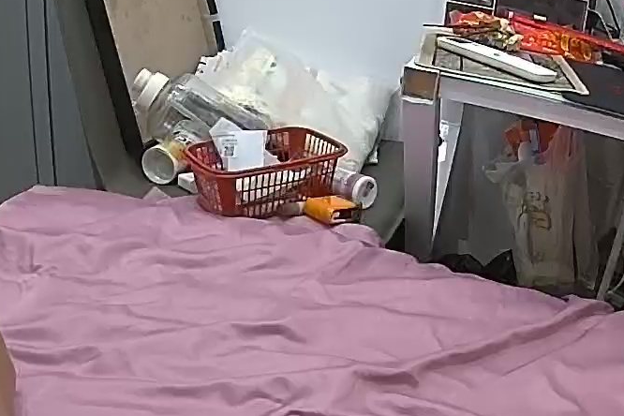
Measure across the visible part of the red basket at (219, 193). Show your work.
True size ≈ 19.6 cm
Edges: (197, 186), (337, 161)
Size in the image = √((337 - 197)² + (186 - 161)²) = 142 px
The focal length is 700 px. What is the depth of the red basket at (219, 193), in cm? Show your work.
Distance = focal length · true size / size in the image = 700 · 19.6 / 142 = 96.6 cm
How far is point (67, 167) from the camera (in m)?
1.635
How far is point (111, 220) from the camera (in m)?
0.878
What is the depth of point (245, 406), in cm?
58.8
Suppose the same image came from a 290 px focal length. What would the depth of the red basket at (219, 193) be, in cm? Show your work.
Distance = focal length · true size / size in the image = 290 · 19.6 / 142 = 40.0 cm
